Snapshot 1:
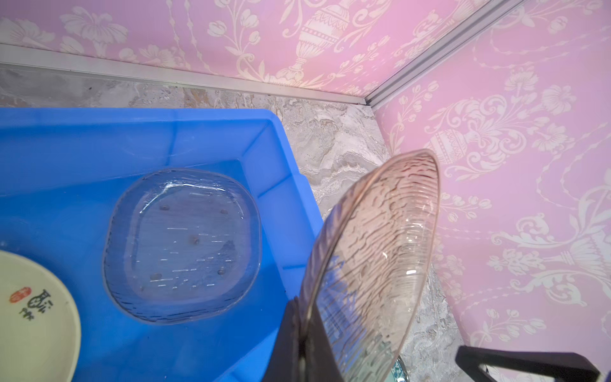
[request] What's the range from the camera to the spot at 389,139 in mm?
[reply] About 646 mm
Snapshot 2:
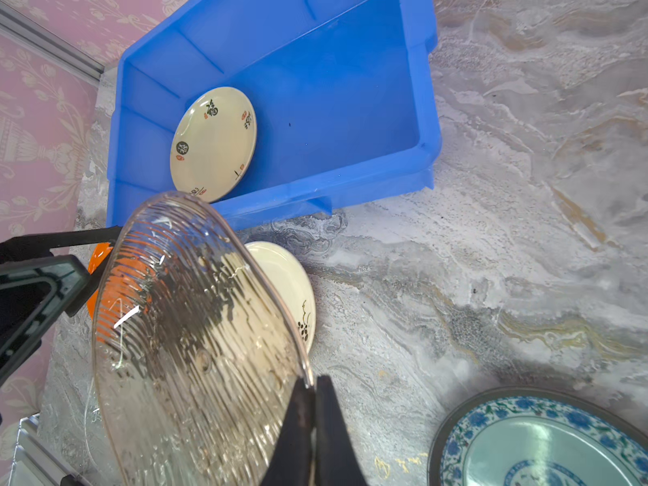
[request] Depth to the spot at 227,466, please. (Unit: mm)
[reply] About 118 mm
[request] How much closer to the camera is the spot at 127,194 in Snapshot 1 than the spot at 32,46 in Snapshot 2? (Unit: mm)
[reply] 302 mm
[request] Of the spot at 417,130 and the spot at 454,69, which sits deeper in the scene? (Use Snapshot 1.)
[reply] The spot at 417,130
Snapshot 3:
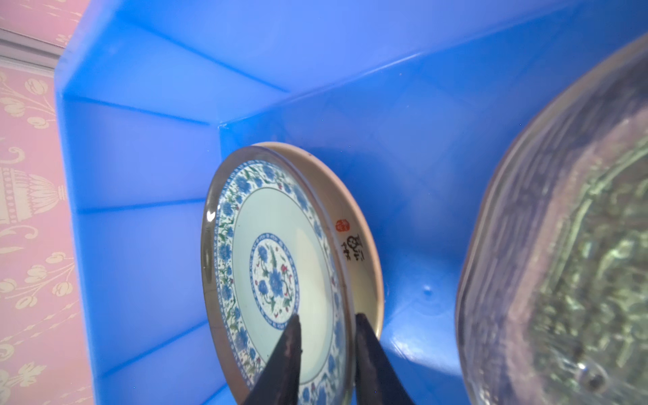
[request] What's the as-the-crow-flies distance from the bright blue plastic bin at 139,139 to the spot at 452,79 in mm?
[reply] About 192 mm
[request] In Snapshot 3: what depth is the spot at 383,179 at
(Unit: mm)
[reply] About 122 mm
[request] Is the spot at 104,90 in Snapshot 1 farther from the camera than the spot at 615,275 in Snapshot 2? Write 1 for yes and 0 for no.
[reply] 1
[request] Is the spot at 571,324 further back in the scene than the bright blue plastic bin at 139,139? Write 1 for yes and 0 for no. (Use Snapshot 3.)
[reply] 0
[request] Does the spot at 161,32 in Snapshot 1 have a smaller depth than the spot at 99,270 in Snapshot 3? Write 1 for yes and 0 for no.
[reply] 0
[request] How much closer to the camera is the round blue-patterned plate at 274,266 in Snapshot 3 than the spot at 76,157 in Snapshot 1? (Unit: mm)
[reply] 22 mm
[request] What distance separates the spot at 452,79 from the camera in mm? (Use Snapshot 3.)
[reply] About 101 mm
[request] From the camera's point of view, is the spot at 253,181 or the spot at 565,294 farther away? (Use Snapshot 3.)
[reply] The spot at 253,181
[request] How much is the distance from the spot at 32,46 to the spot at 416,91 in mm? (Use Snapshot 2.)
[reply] About 790 mm
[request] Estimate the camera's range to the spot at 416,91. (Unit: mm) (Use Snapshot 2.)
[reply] About 176 mm
